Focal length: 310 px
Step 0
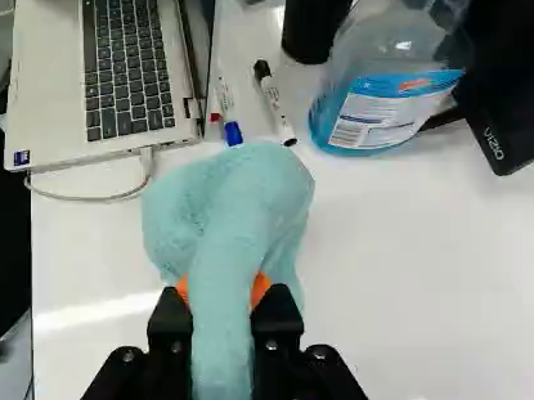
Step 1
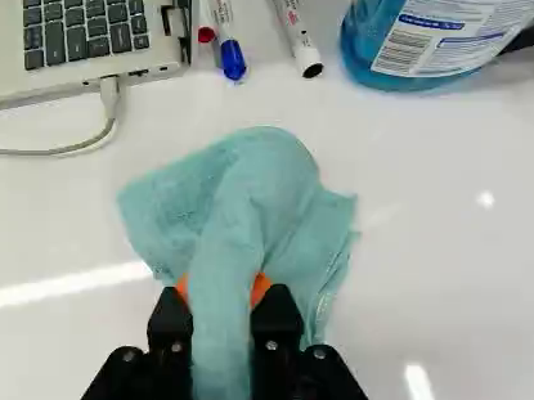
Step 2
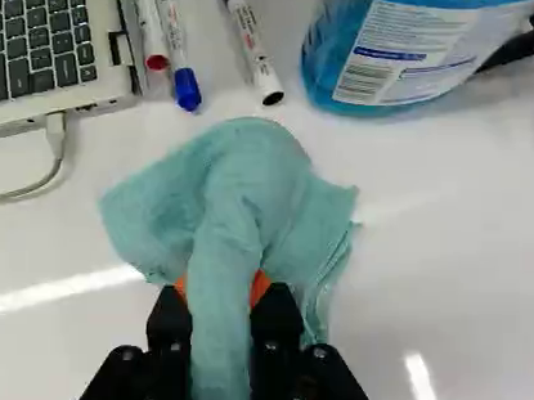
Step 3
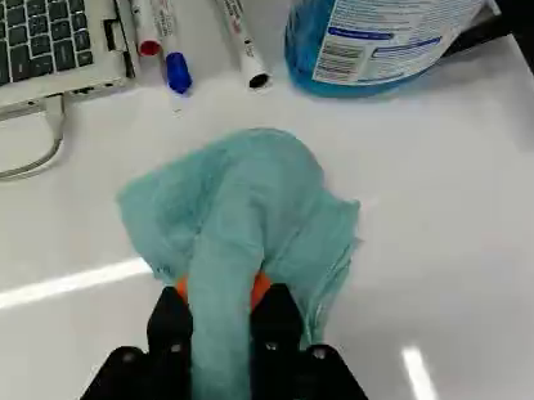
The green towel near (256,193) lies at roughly 0.15 metres from the camera.
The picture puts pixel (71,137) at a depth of 0.23 metres.
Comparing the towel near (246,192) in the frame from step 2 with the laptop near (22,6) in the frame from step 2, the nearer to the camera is the towel.
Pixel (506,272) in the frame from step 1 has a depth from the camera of 0.23 metres.
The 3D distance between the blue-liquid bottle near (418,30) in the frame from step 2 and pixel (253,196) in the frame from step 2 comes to 0.11 metres.
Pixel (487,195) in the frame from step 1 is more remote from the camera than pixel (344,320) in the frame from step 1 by 0.04 metres.
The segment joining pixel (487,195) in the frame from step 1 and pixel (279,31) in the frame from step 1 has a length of 0.21 metres.
